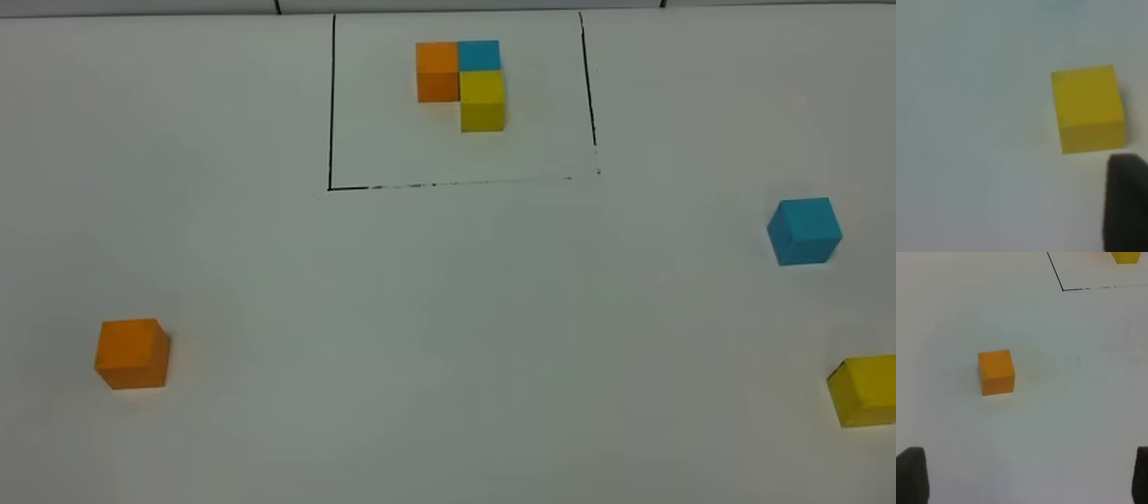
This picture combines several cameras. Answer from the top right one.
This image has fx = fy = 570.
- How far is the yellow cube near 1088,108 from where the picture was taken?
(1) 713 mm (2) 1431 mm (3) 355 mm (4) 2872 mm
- (3) 355 mm
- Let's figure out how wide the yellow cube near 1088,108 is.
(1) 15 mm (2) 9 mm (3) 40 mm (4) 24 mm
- (3) 40 mm
